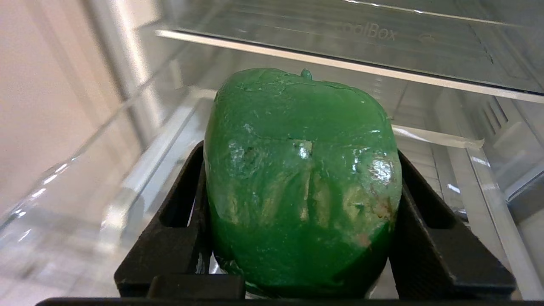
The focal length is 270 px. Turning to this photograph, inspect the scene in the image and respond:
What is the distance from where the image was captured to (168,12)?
34.3cm
